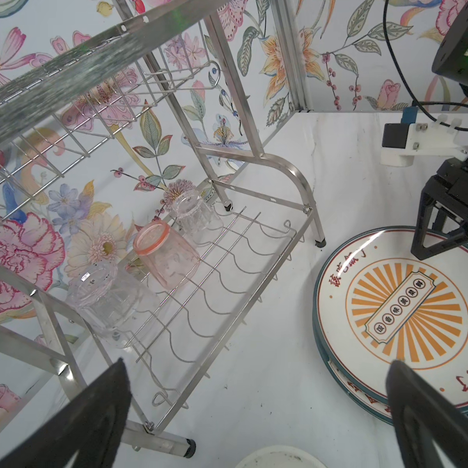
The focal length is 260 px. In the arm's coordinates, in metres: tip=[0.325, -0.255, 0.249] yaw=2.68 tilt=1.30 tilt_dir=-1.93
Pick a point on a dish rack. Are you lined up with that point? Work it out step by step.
Dish rack: at (265, 162)
Where the gripper would land, going straight down: below the picture
Gap right in the picture ≈ -0.016 m
Gap up in the picture ≈ 0.291 m
Picture right, in the arm's axes = (cos(yaw), sin(yaw)) = (cos(2.68), sin(2.68)) = (-0.895, 0.445)
Picture up, in the arm's axes = (-sin(yaw), cos(yaw)) = (-0.445, -0.895)
Move = gap right * picture right + gap up * picture up = -0.016 * (-0.895, 0.445) + 0.291 * (-0.445, -0.895) = (-0.115, -0.268) m
New position = tip + move = (0.325, -0.255) + (-0.115, -0.268) = (0.210, -0.523) m
Distance to move = sqrt((-0.115)^2 + (-0.268)^2) = 0.292 m
Lined up (within 0.02 m)? 0.292 >= 0.02, so no
